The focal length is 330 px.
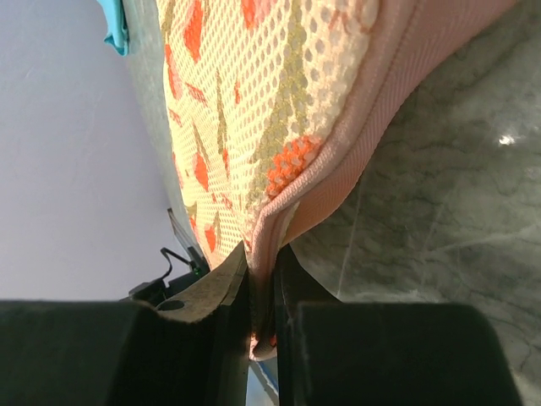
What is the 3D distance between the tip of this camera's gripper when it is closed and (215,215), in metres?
0.046

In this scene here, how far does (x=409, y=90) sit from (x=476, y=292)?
67 millimetres

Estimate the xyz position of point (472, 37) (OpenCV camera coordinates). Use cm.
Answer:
(4.8, -4.0, 8.1)

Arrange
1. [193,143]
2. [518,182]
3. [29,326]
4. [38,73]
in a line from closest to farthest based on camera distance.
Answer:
1. [29,326]
2. [518,182]
3. [193,143]
4. [38,73]

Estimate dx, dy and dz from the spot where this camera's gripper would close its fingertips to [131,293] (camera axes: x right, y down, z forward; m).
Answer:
(-0.225, 0.126, 0.372)

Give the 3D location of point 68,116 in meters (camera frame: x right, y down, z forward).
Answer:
(-0.416, -0.170, 0.657)

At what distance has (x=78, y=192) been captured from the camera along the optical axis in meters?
0.702

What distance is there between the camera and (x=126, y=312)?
34 millimetres

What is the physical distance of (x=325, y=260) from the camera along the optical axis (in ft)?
0.618

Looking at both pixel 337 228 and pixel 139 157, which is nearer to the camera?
pixel 337 228

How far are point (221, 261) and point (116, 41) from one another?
480 millimetres

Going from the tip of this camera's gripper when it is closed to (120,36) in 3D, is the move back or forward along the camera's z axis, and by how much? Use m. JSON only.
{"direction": "forward", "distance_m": 0.350}

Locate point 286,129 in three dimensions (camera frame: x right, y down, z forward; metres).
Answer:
(0.003, -0.021, 0.100)

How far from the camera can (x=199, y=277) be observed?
566 millimetres

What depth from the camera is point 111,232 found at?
29.91 inches

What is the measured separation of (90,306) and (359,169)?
0.086 metres

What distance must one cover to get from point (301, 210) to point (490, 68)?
0.212ft

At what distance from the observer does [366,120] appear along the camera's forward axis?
0.290 ft

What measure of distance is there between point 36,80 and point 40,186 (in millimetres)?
204

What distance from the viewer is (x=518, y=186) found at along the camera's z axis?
8.4 cm

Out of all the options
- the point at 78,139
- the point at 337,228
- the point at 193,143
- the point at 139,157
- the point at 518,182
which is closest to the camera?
the point at 518,182

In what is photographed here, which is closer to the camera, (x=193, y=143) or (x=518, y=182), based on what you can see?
(x=518, y=182)

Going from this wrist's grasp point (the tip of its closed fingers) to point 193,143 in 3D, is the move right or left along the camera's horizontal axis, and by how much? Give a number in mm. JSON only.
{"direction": "left", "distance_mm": 44}

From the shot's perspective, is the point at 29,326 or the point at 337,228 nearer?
the point at 29,326

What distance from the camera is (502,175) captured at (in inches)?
3.39

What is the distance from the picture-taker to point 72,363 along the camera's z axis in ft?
0.099

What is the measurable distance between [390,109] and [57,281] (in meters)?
0.842
